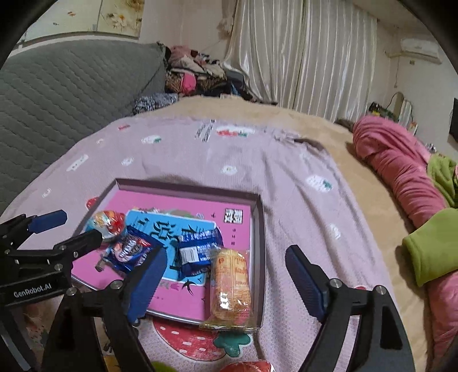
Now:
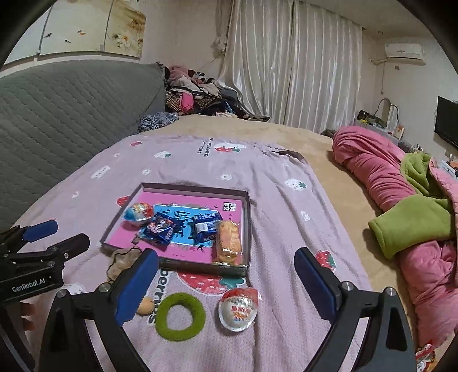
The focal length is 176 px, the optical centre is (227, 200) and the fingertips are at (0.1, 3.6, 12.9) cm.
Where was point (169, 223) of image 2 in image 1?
[141, 247]
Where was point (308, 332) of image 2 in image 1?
out of view
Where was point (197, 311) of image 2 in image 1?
out of view
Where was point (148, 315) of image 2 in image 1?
out of view
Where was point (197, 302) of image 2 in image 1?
out of view
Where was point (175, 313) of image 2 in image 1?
out of view
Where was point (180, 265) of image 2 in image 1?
[154, 317]
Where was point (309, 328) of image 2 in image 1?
out of view
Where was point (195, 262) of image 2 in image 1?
[179, 316]
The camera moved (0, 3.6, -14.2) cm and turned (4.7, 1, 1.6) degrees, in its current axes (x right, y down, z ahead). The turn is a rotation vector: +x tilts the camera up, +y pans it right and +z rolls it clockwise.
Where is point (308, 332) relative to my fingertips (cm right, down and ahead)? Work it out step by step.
Match in image 1: out of view, so can't triangulate
Estimated depth ≈ 19.2 cm
Right of the camera ≈ 12.4 cm
Down from the camera ≈ 20.3 cm
From the fingertips = (right, down, depth) - fingertips = (12.4, 20.3, 19.2) - (0.1, 3.6, 12.9) = (12.3, 16.7, 6.3) cm
Between the fingers? no
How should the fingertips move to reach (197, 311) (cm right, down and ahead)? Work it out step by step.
Match in image 1: out of view, so can't triangulate
Estimated depth ≈ 21.1 cm
Right of the camera ≈ -4.2 cm
Down from the camera ≈ 15.8 cm
From the fingertips = (right, down, depth) - fingertips = (-4.2, 15.8, 21.1) - (0.1, 3.6, 12.9) = (-4.3, 12.2, 8.2) cm
Between the fingers? no
